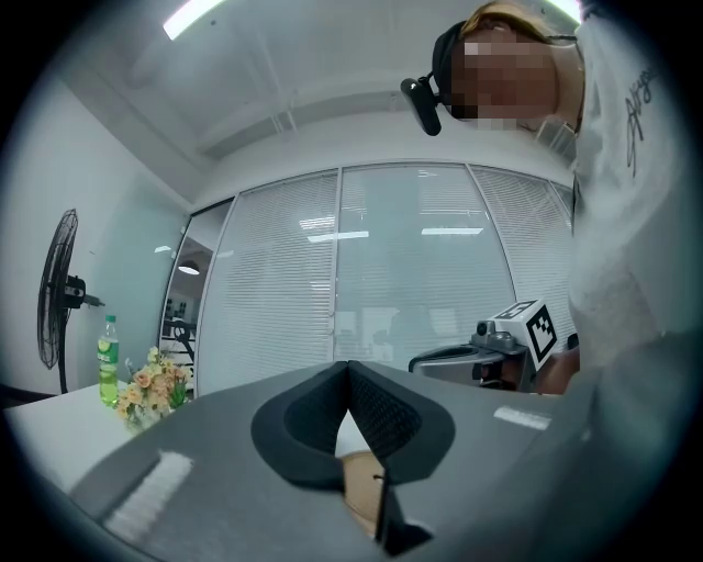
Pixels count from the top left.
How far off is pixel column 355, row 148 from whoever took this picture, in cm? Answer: 131.2 cm
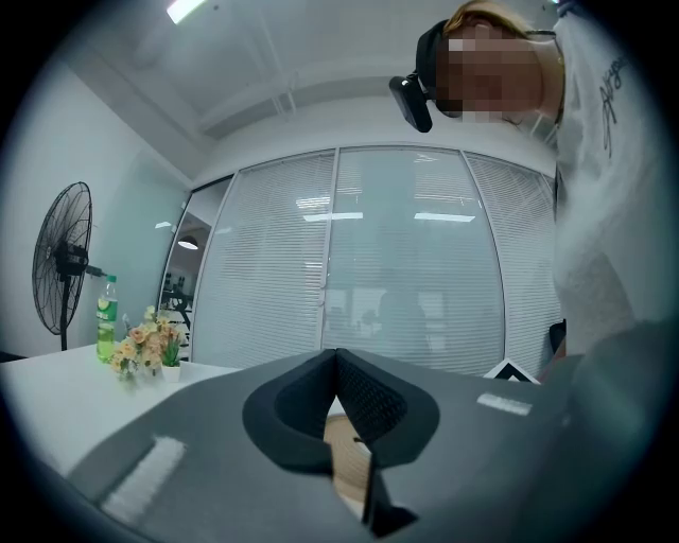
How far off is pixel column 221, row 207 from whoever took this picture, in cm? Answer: 128.8 cm
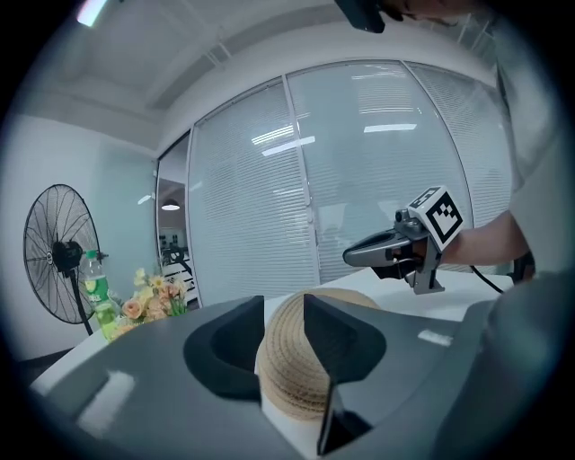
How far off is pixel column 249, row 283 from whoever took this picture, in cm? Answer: 92.0 cm
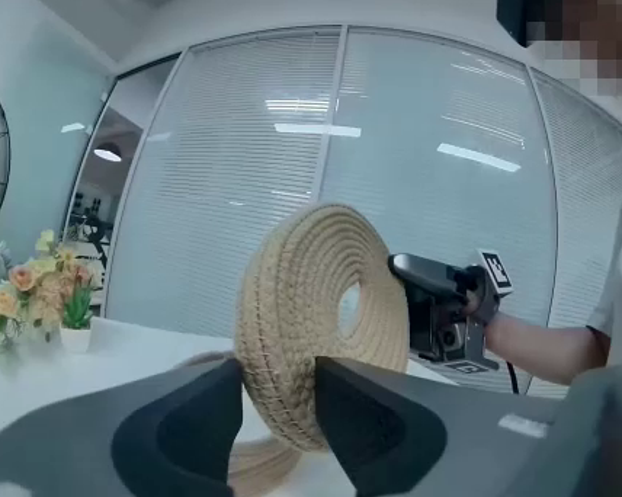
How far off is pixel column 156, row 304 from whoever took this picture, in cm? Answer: 92.4 cm
